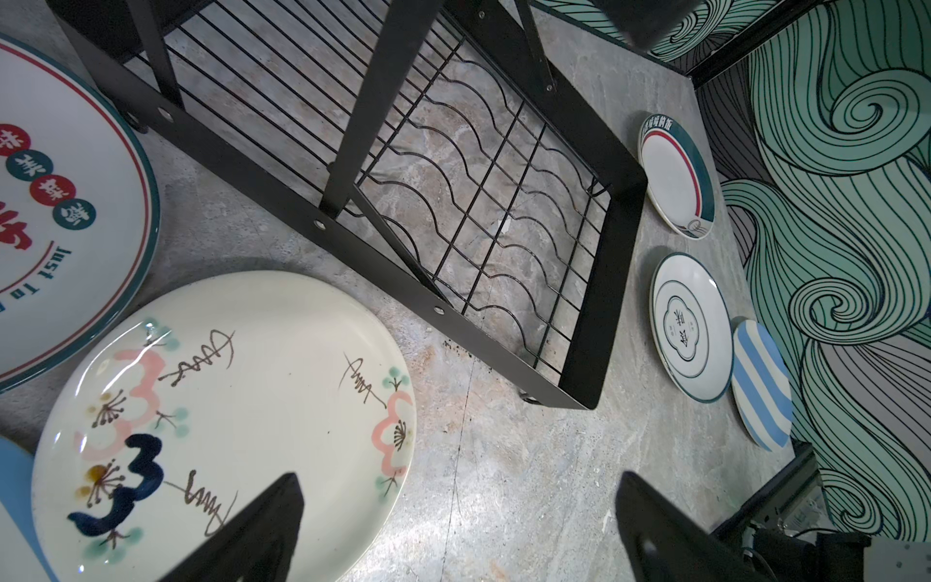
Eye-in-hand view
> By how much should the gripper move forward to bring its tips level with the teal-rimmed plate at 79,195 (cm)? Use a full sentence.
Measured along the approach axis, the fingertips are short of the teal-rimmed plate at 79,195 by 14.3cm.
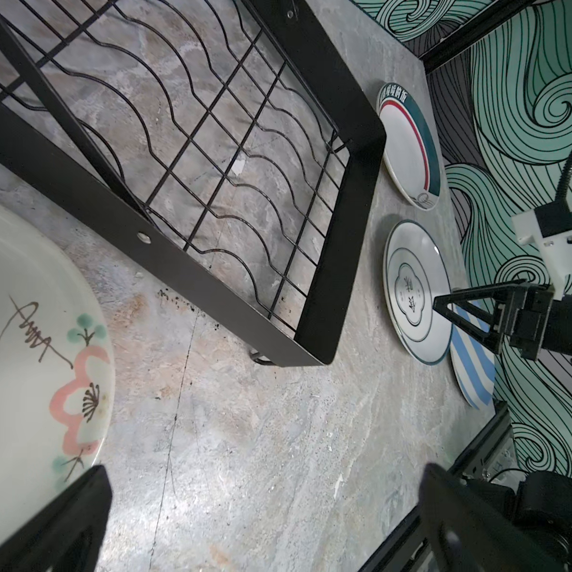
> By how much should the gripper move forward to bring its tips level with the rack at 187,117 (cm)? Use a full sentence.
Measured along the approach axis, the fingertips are short of the rack at 187,117 by 24.2cm.
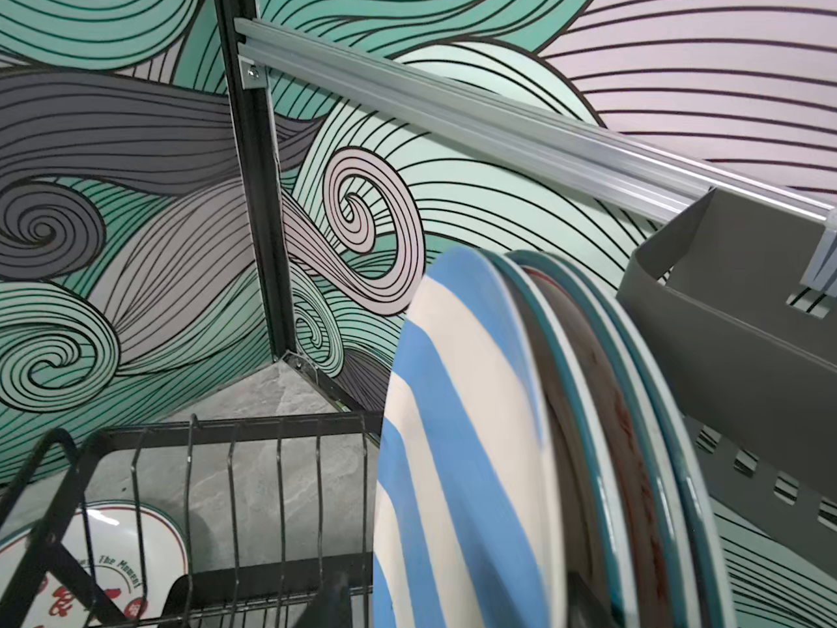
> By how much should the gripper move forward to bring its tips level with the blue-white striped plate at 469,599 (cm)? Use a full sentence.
Measured along the approach axis, the fingertips are short of the blue-white striped plate at 469,599 by 3.1cm.
